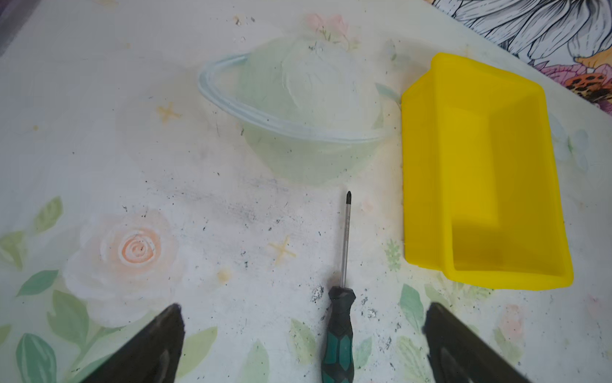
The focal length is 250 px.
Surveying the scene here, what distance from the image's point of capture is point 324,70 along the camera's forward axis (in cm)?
32.4

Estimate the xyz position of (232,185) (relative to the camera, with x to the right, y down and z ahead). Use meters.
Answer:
(-0.080, -0.007, 0.268)

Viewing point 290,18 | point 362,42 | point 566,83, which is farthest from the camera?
point 566,83

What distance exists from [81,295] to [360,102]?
35.2cm

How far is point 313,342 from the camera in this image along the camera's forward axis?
0.267 meters

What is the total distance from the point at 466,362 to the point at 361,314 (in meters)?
0.227

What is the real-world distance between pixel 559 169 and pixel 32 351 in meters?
0.717

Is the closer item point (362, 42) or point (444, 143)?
point (444, 143)

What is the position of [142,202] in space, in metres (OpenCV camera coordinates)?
(-0.158, 0.009, 0.242)

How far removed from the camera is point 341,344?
246 millimetres

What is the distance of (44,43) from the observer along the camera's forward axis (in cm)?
24.0

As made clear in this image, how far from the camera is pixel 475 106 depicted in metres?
0.364

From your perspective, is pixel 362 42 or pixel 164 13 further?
pixel 362 42

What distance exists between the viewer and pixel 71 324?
0.705 ft

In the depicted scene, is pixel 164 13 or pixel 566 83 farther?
pixel 566 83

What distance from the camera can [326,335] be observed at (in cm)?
25.7

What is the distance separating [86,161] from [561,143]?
0.707 m

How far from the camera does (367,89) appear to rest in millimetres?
337

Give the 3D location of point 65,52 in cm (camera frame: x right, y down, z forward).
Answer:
(-24.1, -13.1, 24.4)

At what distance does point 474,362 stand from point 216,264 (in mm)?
228

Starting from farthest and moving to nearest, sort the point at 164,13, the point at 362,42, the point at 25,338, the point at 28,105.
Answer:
the point at 362,42 > the point at 164,13 > the point at 28,105 > the point at 25,338

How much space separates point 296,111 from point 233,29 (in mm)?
122

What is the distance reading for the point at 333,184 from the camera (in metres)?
0.301
